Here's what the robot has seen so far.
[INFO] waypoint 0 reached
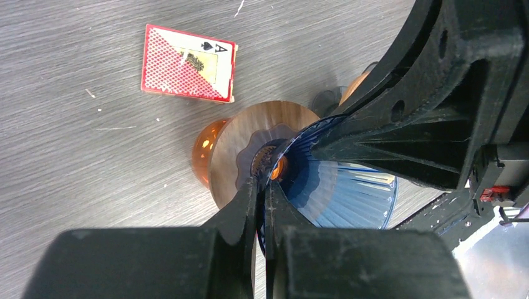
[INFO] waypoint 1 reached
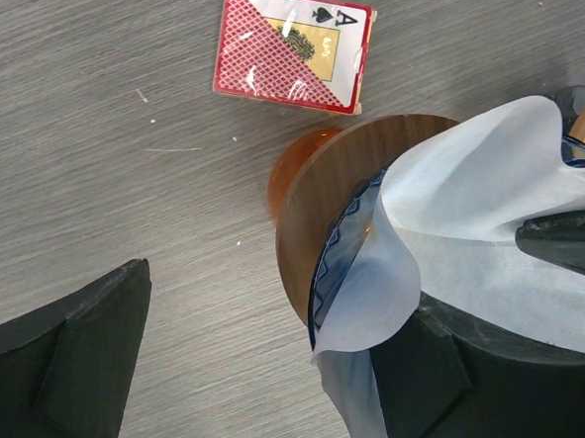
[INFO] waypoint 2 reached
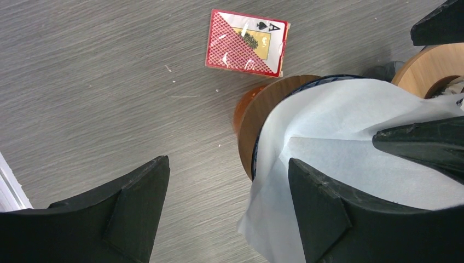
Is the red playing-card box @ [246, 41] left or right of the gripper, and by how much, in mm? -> Right 20 mm.
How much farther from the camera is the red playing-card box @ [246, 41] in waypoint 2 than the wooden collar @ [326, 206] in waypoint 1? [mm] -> 120 mm.
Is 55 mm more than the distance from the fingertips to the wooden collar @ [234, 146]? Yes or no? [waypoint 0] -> Yes.
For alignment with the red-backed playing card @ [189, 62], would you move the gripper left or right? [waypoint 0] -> Left.
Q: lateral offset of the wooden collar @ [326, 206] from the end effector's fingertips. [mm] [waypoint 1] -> Right 27 mm.
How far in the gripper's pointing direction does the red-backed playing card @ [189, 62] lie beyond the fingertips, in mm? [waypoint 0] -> 167 mm.
